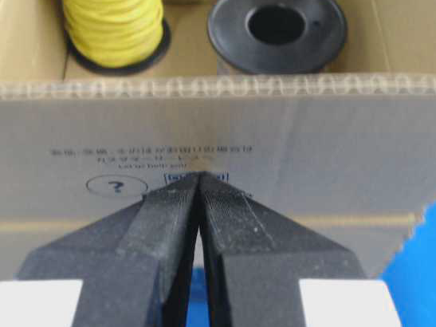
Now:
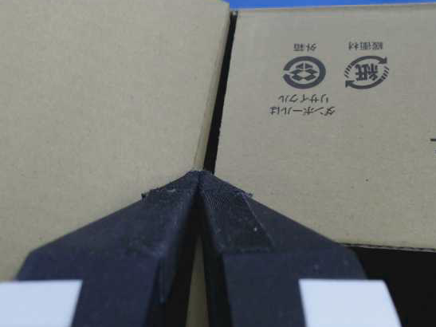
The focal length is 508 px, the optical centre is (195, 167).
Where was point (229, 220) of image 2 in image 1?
on the gripper
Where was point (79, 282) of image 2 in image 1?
on the gripper
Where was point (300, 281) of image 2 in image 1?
on the gripper
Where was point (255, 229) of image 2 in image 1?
on the gripper
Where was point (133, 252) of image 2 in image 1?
on the gripper
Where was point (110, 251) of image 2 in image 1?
on the gripper
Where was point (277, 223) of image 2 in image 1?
on the gripper
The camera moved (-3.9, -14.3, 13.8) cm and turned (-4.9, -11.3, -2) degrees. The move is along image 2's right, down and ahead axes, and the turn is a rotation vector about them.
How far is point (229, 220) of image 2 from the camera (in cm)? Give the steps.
In image 1: it moves with the camera, so can't triangulate
Depth ≈ 9.8 cm
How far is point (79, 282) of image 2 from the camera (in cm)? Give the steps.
In image 1: it moves with the camera, so can't triangulate
Depth ≈ 7.1 cm
